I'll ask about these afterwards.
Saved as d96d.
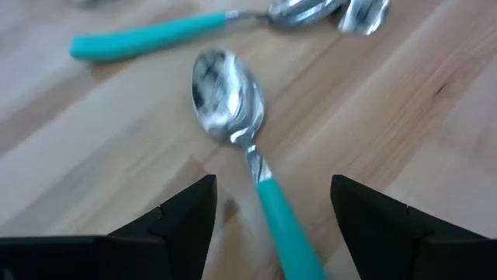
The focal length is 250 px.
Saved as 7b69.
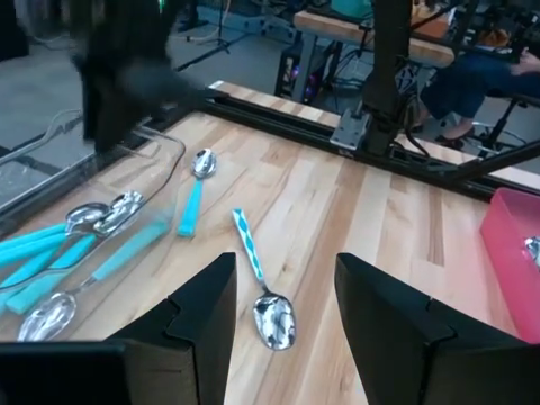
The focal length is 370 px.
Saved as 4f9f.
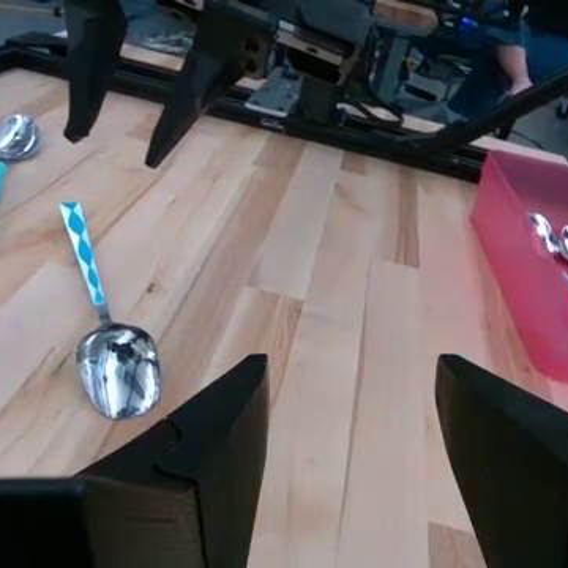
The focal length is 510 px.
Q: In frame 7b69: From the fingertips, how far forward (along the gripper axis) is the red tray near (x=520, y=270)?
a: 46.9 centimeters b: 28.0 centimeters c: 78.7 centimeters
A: b: 28.0 centimeters
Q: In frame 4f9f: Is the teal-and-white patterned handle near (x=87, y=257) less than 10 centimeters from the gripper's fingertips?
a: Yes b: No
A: b: No
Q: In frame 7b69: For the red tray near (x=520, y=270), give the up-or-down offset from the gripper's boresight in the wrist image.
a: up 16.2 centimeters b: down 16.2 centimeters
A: b: down 16.2 centimeters
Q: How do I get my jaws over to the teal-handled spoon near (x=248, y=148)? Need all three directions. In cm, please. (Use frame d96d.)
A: left 1.1 centimeters, up 0.5 centimeters, forward 3.2 centimeters
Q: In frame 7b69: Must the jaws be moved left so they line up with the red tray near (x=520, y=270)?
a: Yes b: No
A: b: No
